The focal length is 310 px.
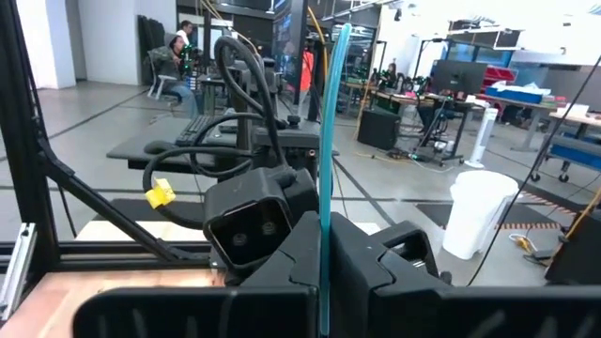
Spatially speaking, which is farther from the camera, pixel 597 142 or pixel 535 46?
pixel 535 46

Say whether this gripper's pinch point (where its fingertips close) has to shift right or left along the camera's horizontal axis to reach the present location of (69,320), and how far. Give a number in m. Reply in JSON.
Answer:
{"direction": "left", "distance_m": 0.376}

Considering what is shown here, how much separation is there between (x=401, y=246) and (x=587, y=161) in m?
4.612

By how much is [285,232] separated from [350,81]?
18.279ft

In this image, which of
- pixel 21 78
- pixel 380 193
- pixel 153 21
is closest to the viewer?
pixel 21 78

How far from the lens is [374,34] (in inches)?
201.95

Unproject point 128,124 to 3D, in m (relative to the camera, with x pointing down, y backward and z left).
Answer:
(-0.670, -4.362, 2.454)

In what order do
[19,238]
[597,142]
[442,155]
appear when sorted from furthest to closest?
[442,155], [597,142], [19,238]

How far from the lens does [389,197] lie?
3.132 metres

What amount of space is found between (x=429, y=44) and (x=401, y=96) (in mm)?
1133

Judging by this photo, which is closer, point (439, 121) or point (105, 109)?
point (439, 121)

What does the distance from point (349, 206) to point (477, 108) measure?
2851mm

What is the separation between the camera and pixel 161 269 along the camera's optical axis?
0.614 metres

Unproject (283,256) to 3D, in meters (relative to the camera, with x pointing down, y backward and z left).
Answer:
(0.020, -0.070, 0.004)

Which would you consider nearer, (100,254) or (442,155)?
(100,254)

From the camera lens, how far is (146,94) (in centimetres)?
575.3

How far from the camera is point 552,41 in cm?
468.0

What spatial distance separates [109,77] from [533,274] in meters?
6.920

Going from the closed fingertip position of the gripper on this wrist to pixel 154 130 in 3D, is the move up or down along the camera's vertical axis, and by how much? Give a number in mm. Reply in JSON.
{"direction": "up", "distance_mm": 183}

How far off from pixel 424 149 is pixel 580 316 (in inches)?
197.39

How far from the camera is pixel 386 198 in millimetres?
3102

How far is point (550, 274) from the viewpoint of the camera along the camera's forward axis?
6.413ft

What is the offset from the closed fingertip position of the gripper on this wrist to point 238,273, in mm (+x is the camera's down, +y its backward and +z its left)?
(44, -75, 47)

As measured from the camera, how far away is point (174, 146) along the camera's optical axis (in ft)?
3.535

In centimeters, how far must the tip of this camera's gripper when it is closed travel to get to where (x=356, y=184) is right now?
331.4

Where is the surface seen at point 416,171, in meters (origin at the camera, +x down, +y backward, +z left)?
(0.006, -3.995, -1.551)

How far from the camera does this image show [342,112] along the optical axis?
5.686m
